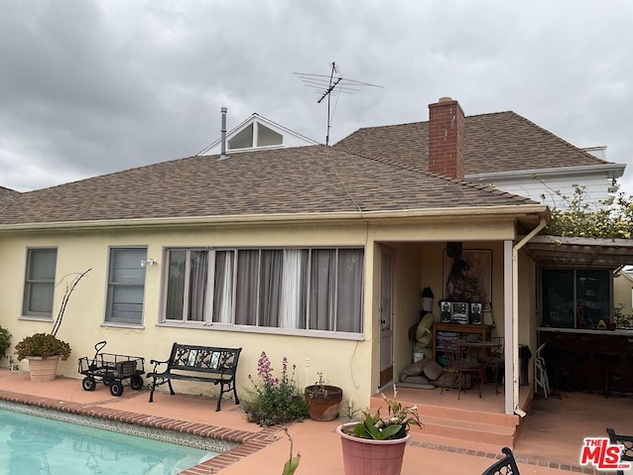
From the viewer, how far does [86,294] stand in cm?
949

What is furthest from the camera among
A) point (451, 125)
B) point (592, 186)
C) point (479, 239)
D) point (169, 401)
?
point (592, 186)

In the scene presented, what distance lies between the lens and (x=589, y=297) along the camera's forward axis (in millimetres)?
10084

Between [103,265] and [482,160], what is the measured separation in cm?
988

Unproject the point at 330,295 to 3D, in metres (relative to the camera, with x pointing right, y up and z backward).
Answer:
(0.22, -0.88, -7.39)

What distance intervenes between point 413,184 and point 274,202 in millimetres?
2329

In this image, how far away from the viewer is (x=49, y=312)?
10.1m

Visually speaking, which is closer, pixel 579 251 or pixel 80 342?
pixel 579 251

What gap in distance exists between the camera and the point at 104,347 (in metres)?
9.11

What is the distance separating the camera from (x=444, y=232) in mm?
6680

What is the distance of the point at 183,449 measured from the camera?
6111mm

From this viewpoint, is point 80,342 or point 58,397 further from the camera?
point 80,342

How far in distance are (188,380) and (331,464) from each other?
10.3ft

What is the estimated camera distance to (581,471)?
510 cm

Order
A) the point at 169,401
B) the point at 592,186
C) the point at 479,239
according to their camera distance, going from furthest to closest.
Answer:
the point at 592,186
the point at 169,401
the point at 479,239

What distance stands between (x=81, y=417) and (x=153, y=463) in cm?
187

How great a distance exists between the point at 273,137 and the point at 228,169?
5.99 ft

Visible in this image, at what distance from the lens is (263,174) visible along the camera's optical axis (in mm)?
10400

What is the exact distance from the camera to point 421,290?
31.0 feet

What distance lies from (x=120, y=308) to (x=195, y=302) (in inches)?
72.7

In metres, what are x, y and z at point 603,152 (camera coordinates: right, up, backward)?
(7.93, 2.36, -13.31)

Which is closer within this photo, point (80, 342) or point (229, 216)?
point (229, 216)

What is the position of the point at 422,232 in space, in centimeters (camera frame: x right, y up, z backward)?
(150, 7, -684)
